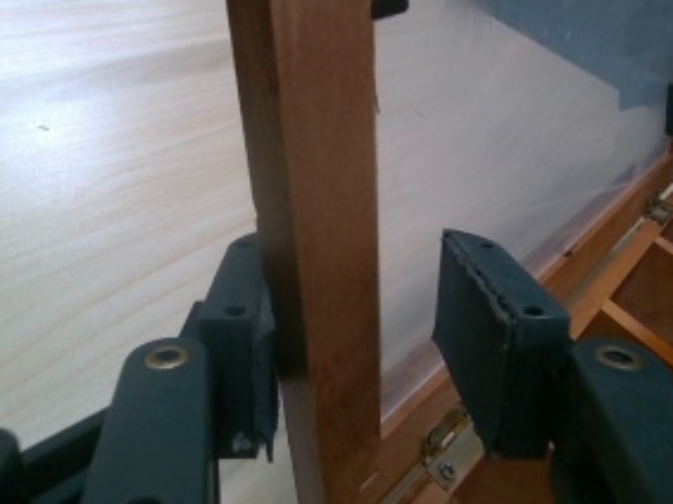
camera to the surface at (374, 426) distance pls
around 9.1 centimeters
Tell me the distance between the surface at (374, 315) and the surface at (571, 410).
around 3.1 centimeters
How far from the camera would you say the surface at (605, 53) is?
around 17.4 centimeters
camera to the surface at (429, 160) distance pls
around 9.7 centimeters
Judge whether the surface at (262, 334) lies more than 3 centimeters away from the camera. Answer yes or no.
yes
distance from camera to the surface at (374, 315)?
around 8.5 centimeters
